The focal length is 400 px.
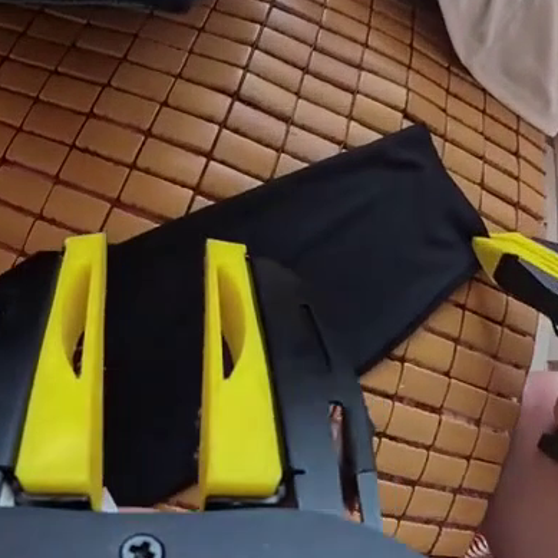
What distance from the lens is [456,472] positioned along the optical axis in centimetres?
26.2

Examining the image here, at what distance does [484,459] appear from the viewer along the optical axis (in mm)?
271

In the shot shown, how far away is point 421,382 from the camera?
25.9 centimetres

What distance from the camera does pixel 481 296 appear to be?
11.24 inches

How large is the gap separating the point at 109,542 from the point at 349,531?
35 mm

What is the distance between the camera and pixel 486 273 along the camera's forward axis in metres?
0.285

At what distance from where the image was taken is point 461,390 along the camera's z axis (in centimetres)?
27.0

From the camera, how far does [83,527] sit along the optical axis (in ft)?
0.153

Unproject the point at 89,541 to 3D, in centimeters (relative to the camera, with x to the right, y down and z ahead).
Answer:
(-2.3, 3.7, 4.5)

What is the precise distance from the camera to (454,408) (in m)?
0.266

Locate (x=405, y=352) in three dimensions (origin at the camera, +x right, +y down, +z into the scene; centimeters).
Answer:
(8.2, 4.6, 25.8)

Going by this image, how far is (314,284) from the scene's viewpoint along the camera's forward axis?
0.796 ft

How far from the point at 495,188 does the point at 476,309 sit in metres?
0.099

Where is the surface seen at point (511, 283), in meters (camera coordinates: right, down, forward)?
(0.150, 0.005, 0.246)
